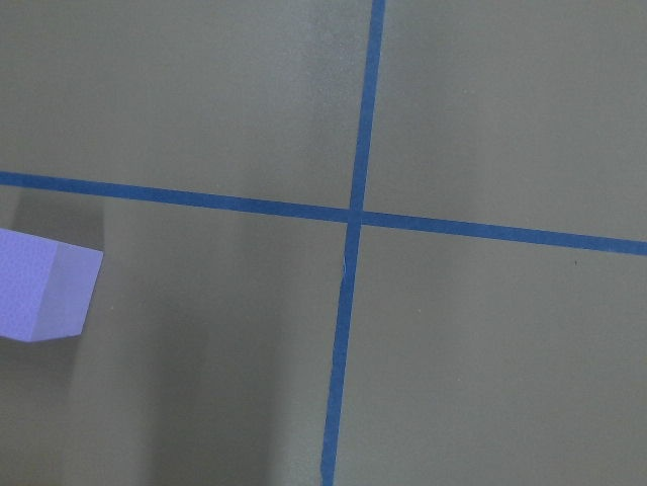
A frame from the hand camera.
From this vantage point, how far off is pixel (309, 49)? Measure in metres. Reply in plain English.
The distance from the camera to pixel (309, 49) is 0.354 m.
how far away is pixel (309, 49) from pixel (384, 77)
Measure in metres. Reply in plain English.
Taking depth into account, pixel (384, 77) and pixel (309, 49) are 0.061 m apart.
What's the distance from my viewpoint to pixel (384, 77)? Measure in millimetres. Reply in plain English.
From the lens, pixel (384, 77) is about 353 mm away.
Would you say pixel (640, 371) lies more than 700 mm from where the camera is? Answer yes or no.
no
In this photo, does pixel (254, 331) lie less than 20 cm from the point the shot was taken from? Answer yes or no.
no
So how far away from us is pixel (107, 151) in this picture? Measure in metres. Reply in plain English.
Pixel (107, 151) is at a depth of 0.345 m.
